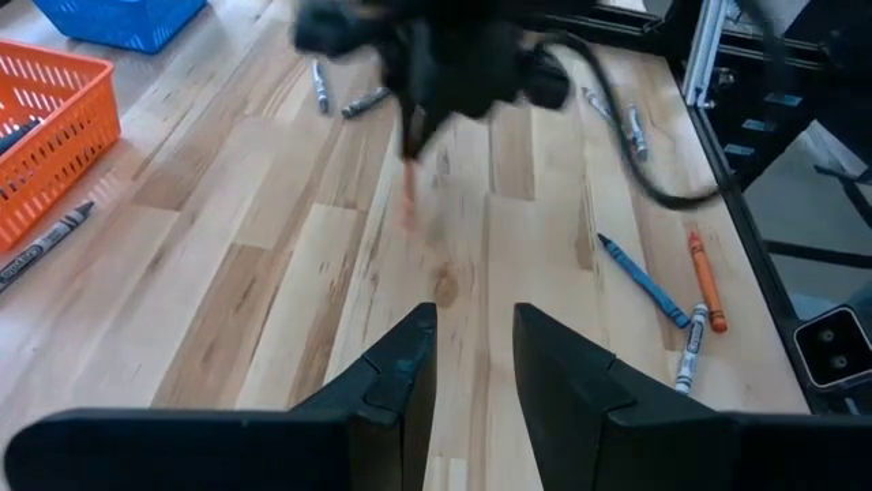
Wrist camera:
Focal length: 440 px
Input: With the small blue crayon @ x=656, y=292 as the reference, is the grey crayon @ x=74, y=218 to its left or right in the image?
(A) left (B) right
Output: A
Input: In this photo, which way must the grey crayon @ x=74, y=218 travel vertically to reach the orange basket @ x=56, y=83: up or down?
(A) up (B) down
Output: A
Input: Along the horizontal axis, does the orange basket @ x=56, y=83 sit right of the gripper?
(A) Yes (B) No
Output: B
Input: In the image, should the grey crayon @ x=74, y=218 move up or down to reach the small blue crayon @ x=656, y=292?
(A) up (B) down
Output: B
